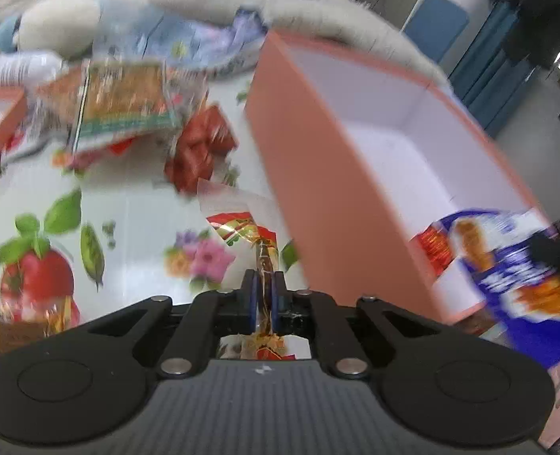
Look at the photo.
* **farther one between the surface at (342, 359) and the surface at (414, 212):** surface at (414, 212)
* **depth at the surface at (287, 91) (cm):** 25.5
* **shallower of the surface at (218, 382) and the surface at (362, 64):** surface at (218, 382)
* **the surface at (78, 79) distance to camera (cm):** 23.9
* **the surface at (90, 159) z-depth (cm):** 24.7
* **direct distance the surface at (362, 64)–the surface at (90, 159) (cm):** 36.3
